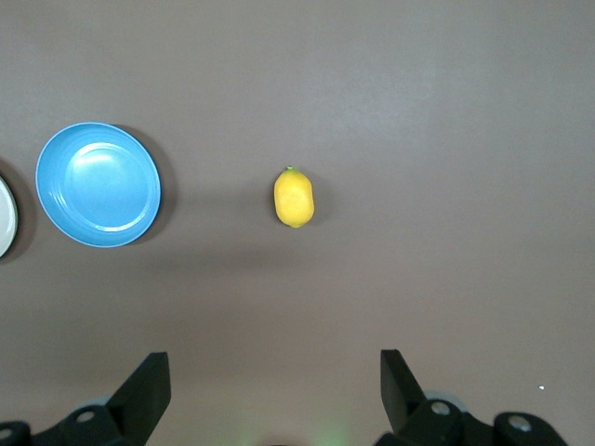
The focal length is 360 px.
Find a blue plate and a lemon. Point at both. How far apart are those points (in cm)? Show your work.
Blue plate: at (96, 176), depth: about 57.6 cm
Lemon: at (294, 199), depth: about 52.8 cm
Difference in the image plane: about 32.3 cm
Depth difference = 57.6 - 52.8 = 4.8 cm
Total distance = sqrt(difference in the image plane^2 + depth difference^2) = sqrt(32.3^2 + 4.8^2) = 32.7 cm
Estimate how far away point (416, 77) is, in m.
0.54
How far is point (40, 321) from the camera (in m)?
0.65
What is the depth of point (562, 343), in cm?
62.4
